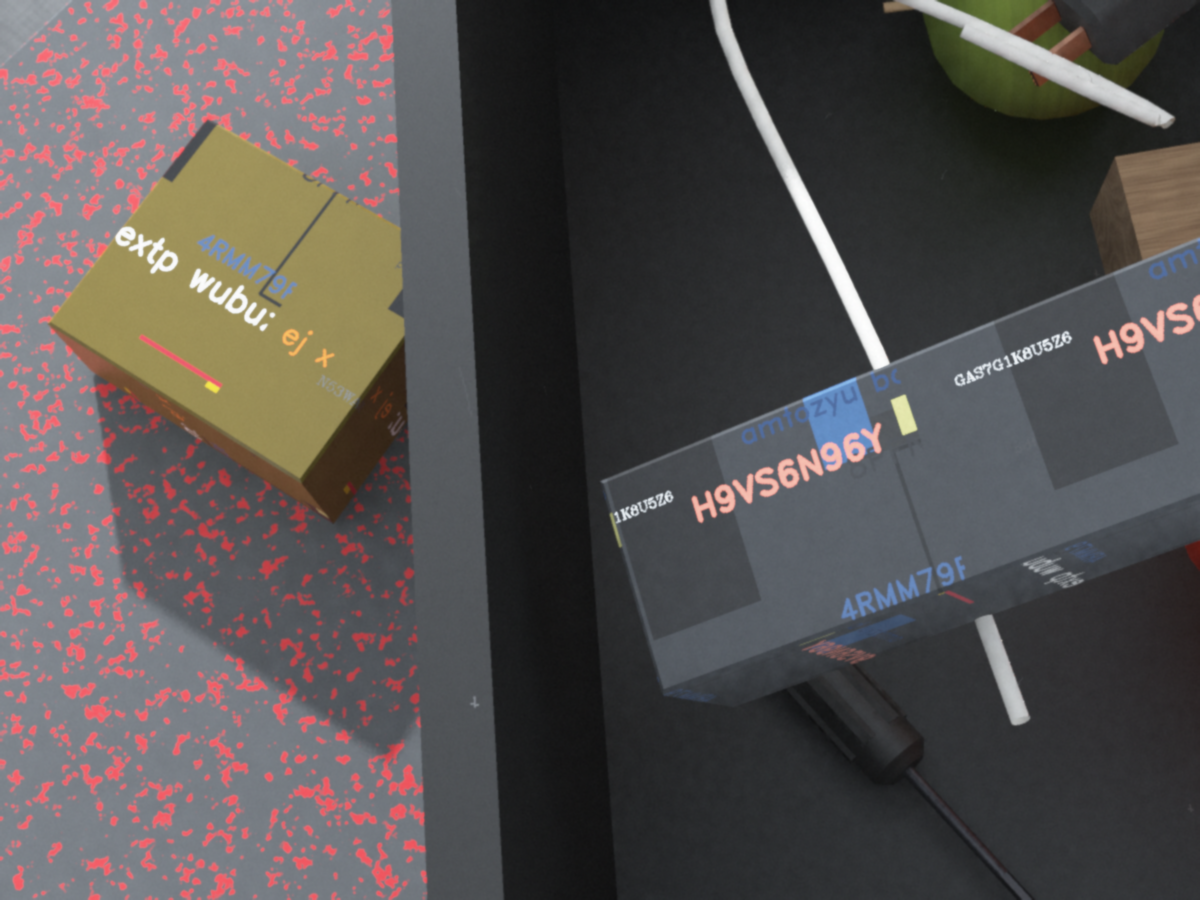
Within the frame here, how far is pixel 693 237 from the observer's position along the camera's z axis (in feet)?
1.800

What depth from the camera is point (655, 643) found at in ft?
1.209

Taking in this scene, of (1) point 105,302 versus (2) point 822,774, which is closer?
(2) point 822,774

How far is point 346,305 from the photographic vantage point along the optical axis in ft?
1.708

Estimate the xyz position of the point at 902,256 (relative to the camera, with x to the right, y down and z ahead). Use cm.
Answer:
(8.0, -5.1, 53.9)

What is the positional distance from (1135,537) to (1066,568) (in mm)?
15

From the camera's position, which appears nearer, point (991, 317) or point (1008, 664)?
point (1008, 664)

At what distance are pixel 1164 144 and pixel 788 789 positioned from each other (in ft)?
0.654

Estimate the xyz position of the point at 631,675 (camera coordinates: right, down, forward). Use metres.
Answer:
(0.008, 0.056, 0.508)

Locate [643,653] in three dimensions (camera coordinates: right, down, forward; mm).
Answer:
(11, 51, 510)

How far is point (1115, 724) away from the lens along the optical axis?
0.489m

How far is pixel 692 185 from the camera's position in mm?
554

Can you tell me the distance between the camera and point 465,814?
1.088ft

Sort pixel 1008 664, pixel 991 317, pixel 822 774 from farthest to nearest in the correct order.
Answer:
pixel 991 317 → pixel 822 774 → pixel 1008 664

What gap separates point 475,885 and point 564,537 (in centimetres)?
14.7

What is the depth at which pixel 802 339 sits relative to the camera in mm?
534

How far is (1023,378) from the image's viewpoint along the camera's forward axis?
34.9cm

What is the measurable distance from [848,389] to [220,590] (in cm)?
22.9

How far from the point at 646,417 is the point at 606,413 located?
1.1 centimetres

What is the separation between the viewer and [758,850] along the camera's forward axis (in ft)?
1.606

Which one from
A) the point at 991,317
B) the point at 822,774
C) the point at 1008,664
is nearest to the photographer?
the point at 1008,664

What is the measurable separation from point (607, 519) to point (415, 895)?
0.106 meters
